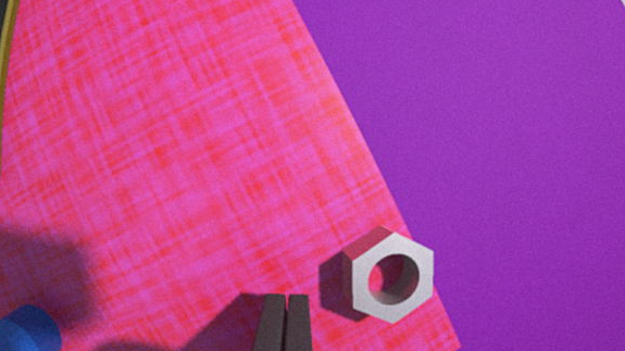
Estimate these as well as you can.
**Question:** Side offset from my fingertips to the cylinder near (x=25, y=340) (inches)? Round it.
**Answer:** The lateral move that lines the hand up with the cylinder near (x=25, y=340) is 4 inches left.

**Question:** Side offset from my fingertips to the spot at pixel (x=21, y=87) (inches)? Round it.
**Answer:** The lateral move that lines the hand up with the spot at pixel (x=21, y=87) is 5 inches left.

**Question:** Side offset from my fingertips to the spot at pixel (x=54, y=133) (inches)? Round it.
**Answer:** The lateral move that lines the hand up with the spot at pixel (x=54, y=133) is 4 inches left.

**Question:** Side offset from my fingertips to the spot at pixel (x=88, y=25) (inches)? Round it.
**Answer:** The lateral move that lines the hand up with the spot at pixel (x=88, y=25) is 3 inches left.

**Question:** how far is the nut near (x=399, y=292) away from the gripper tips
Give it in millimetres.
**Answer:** From the fingertips, the distance to the nut near (x=399, y=292) comes to 45 millimetres.

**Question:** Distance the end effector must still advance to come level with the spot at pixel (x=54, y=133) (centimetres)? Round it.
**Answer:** Ignoring sideways offset, the spot at pixel (x=54, y=133) is ahead of the fingertips along the gripper's axis by 3 centimetres.

